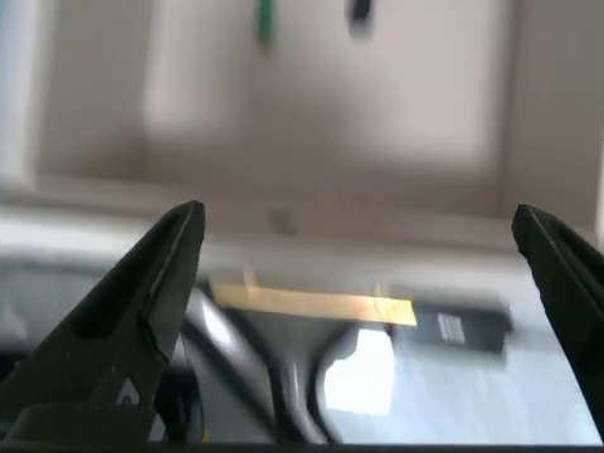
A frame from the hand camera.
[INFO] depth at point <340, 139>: 15 in
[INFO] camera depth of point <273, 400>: 21 in
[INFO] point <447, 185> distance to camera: 15 in
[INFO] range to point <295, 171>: 15 in
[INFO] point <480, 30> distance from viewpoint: 15 in
